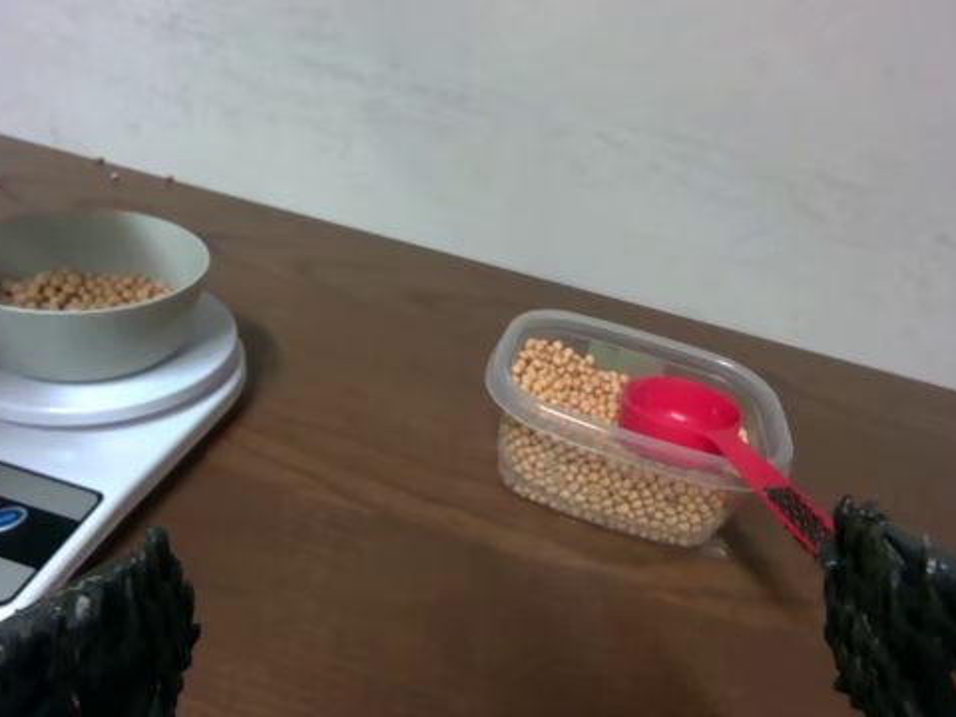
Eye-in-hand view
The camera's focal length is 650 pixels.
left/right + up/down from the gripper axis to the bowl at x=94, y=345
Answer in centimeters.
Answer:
left 17.8, down 4.4
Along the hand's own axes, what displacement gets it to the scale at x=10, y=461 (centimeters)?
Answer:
left 21.0, down 8.7, forward 16.1
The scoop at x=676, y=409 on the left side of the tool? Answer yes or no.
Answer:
no
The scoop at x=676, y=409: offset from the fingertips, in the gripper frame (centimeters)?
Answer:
right 10.0, down 10.3, forward 23.9
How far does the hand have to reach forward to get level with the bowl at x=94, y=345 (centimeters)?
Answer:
19.0
